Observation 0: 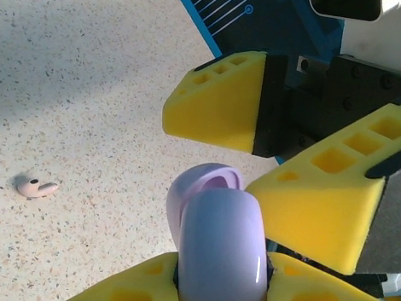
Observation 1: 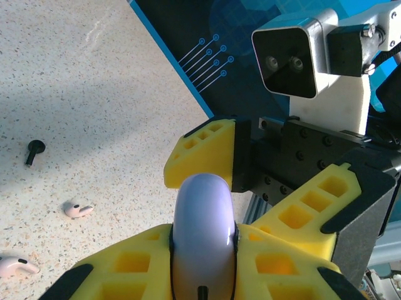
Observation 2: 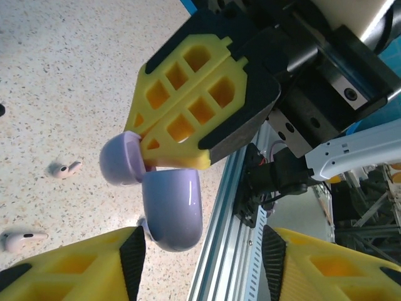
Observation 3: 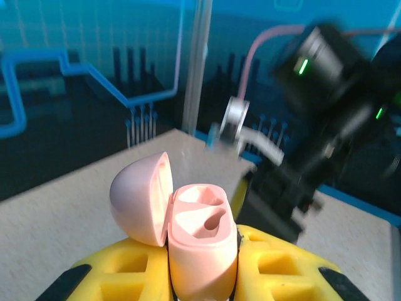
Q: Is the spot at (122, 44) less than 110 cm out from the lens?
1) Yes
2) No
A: 1)
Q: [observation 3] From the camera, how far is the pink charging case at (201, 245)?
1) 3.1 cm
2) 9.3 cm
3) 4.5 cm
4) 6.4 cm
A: 4)
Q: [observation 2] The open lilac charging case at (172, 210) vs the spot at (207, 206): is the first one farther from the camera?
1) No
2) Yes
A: 1)
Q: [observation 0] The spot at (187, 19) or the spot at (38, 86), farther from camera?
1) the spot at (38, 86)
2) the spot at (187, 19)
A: 2)
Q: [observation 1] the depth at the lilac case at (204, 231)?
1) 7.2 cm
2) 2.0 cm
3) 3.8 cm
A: 1)
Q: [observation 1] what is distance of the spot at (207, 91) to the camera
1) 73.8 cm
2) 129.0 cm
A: 1)
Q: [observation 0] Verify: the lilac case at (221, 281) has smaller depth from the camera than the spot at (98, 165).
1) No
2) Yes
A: 2)
